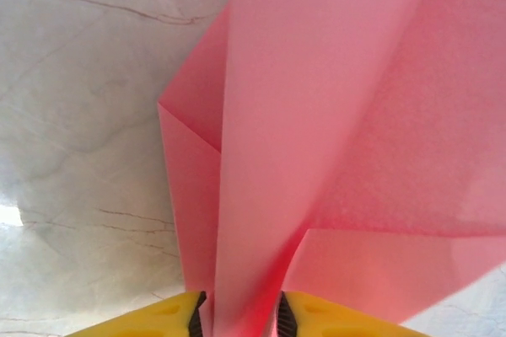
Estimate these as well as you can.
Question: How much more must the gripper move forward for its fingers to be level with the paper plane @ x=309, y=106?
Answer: 22 millimeters.

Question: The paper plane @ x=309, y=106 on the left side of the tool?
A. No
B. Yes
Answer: A

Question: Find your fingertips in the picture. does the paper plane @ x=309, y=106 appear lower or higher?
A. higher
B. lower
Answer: A

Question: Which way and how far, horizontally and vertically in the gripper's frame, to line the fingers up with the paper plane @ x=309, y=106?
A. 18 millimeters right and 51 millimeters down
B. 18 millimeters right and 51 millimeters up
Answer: B

